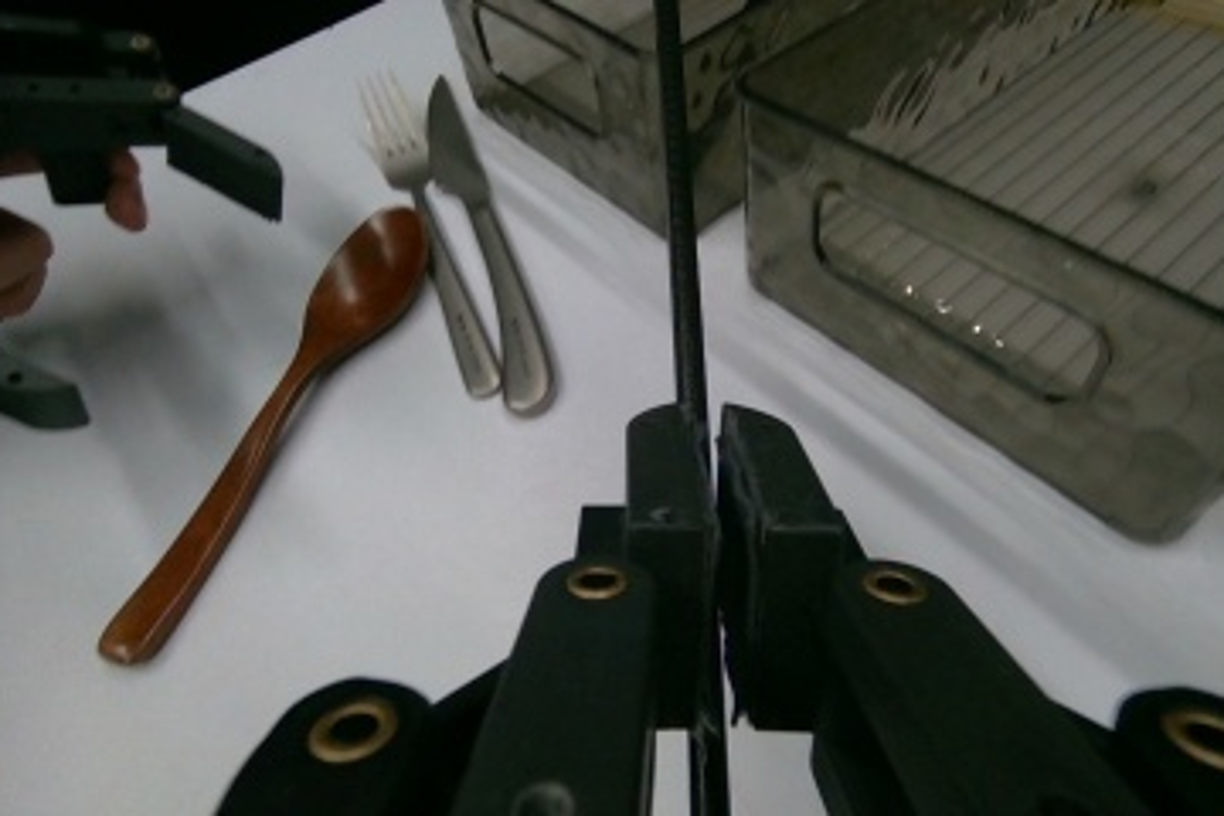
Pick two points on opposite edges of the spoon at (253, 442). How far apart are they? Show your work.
Physical size ≈ 17.6 cm
Edges: (102, 650), (416, 219)
Size in the image = sqrt((416 - 102)^2 + (650 - 219)^2) = 533 px
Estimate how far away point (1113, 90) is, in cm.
29.7
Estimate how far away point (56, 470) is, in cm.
26.4
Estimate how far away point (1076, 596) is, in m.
0.182
